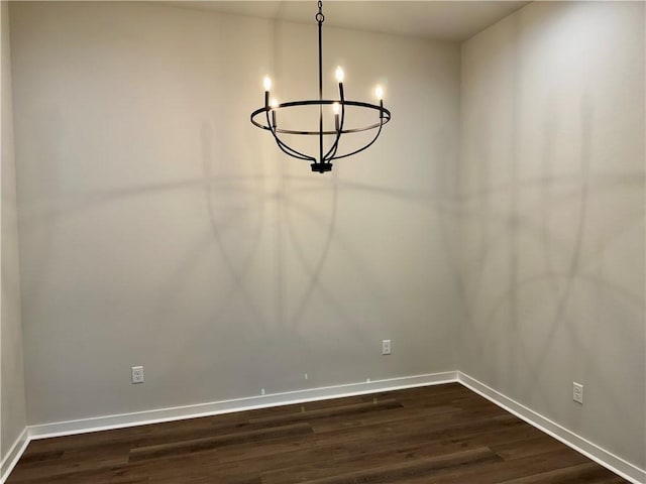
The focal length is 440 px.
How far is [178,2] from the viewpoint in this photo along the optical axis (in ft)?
10.0

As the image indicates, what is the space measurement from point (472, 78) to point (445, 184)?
0.90 meters

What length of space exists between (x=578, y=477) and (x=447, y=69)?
3127mm

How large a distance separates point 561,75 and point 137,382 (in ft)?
11.6

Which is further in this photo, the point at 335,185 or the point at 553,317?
the point at 335,185

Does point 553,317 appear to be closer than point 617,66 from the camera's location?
No

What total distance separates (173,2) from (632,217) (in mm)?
3174

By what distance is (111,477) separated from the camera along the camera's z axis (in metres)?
2.54

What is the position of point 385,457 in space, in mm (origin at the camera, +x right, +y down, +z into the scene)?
(380, 1320, 2721)

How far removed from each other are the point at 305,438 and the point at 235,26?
295 cm

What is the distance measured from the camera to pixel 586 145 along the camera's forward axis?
2672 mm

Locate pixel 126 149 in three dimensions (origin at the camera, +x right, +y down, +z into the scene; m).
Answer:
(-1.36, -0.64, 3.07)

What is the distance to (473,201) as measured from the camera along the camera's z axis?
12.2ft

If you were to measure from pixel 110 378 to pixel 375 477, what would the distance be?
6.30 feet

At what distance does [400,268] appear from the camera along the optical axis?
12.3 feet

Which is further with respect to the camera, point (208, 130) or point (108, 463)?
point (208, 130)

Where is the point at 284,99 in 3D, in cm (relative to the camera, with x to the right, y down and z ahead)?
(-30, -109, 340)

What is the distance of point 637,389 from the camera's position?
2.43 meters

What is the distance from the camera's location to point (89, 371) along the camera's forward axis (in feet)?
10.1

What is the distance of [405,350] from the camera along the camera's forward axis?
3.81 m

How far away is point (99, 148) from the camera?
119 inches
